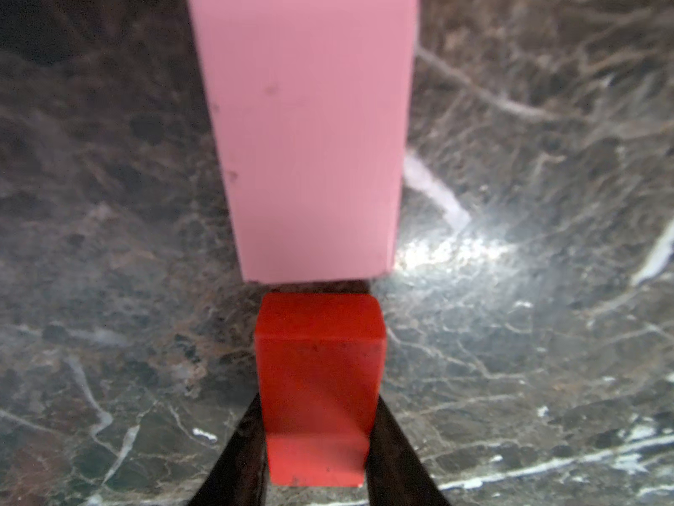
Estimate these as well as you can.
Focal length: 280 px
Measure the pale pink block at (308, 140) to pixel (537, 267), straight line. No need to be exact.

Roughly 7 centimetres.

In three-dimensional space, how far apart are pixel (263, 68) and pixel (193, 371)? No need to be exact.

About 8 centimetres.

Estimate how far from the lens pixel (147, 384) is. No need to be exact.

Estimated at 9 centimetres.

